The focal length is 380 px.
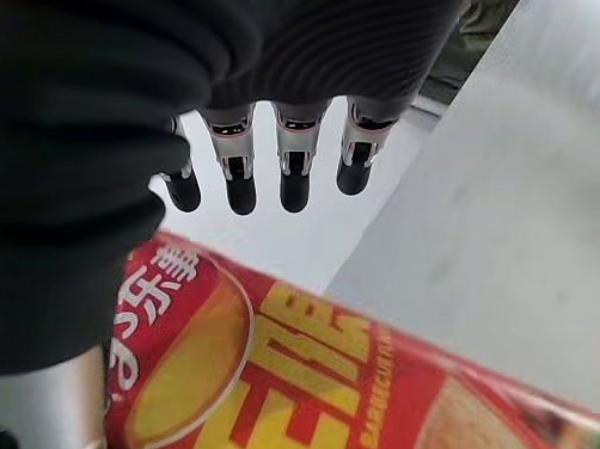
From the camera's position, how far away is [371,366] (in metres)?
0.093

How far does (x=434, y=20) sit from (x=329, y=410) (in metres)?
0.078

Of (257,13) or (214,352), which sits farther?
(214,352)

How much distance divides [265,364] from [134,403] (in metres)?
0.031

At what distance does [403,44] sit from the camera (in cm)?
7.1

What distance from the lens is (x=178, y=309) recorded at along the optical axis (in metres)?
0.094

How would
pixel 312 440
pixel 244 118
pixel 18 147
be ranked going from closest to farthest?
pixel 18 147 → pixel 312 440 → pixel 244 118

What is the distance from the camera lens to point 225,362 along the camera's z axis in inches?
3.44

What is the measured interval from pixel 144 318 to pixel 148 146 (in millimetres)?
57

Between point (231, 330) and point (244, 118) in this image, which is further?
point (244, 118)

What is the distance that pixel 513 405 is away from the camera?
0.090 m

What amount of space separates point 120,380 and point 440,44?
97 millimetres

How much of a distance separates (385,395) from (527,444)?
0.032 m

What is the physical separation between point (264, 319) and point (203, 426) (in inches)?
1.15

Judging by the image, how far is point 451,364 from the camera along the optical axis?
9.7 cm

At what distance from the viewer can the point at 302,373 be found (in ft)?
0.293

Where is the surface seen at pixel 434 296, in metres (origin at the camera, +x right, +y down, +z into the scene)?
(0.127, 0.070, 0.369)

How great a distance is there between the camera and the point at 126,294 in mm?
96

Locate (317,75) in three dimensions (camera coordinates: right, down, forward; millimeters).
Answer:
(3, -28, 75)

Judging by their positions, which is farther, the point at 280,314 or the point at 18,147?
the point at 280,314

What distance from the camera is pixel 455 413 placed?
3.46 inches

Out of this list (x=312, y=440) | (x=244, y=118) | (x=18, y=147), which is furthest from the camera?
(x=244, y=118)

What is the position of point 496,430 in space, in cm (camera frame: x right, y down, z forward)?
(4.5, 4.7, 8.6)
